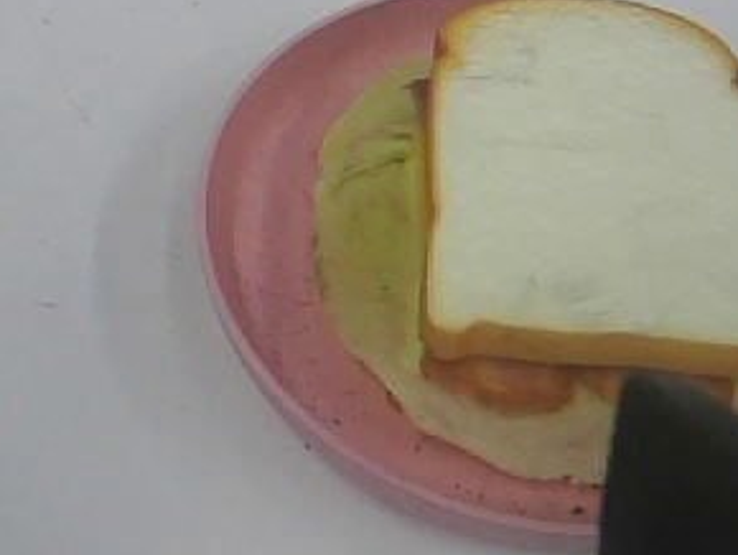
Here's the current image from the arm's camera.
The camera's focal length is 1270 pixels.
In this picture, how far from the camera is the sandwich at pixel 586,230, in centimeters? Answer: Approximately 38 centimeters.
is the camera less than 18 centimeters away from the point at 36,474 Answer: no
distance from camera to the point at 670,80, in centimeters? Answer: Close to 42 centimeters.
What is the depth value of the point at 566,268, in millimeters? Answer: About 375 millimeters.
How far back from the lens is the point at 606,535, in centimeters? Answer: I'd estimate 13 centimeters.
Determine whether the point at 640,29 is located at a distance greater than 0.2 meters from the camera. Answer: yes
